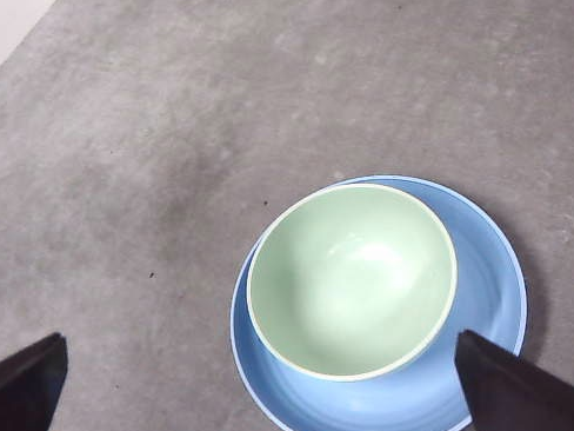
1. gripper moves left: farther from the green bowl @ (x=352, y=282)?
(A) No
(B) Yes
(B) Yes
2. Would the fingertips undershoot the plate @ (x=396, y=413) if the gripper advanced 2.6 inches?
(A) No
(B) Yes
(B) Yes
3. Moving forward 4.7 inches, would the gripper's fingertips go farther than the green bowl @ (x=352, y=282)?
(A) Yes
(B) No
(B) No
4. If the green bowl @ (x=352, y=282) were slid to the plate @ (x=396, y=413), which way would it move in the image, down or up?
(A) up
(B) down
(B) down
5. In the photo, do the fingertips sit to the right or to the left of the plate @ (x=396, y=413)?
(A) right
(B) left
(B) left
